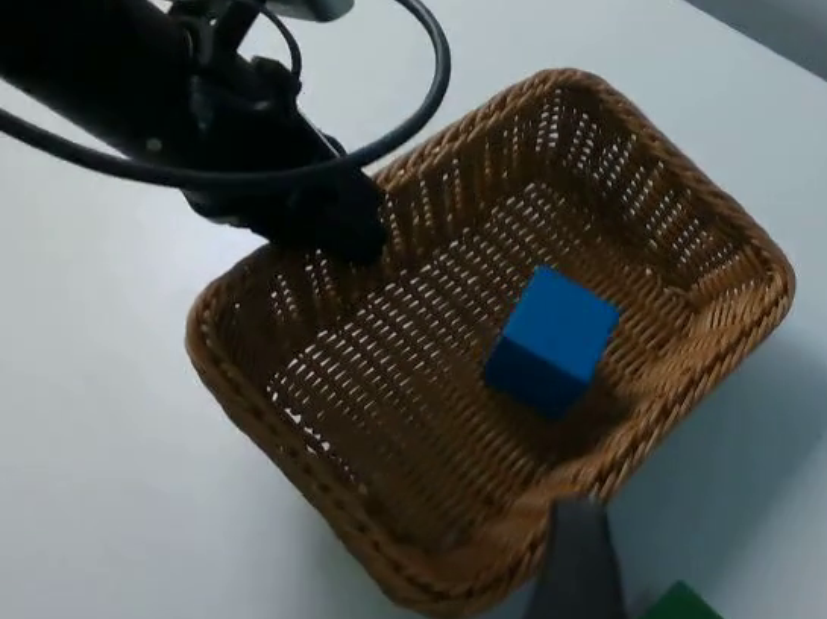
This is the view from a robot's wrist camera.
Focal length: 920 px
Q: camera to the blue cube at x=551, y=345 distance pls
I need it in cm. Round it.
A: 47 cm
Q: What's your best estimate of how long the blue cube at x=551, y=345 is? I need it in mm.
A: 74 mm
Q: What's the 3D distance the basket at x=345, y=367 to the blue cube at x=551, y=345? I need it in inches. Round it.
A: 5 in
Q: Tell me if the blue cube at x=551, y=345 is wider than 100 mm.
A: no
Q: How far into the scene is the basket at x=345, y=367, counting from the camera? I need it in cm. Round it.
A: 54 cm
